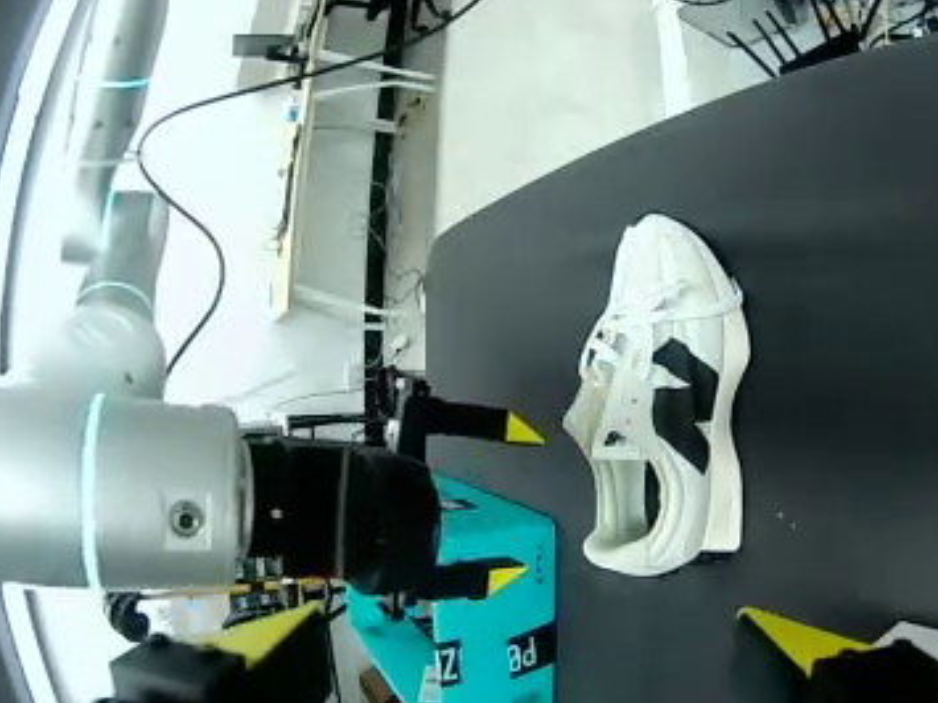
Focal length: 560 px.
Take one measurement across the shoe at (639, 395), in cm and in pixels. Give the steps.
Physical size: about 12.5 cm
Edges: (578, 393), (736, 399)
Size in pixels = sqrt((736 - 578)^2 + (399 - 393)^2) = 158 px
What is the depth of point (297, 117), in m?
2.595
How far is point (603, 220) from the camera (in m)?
0.544
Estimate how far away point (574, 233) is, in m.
0.589
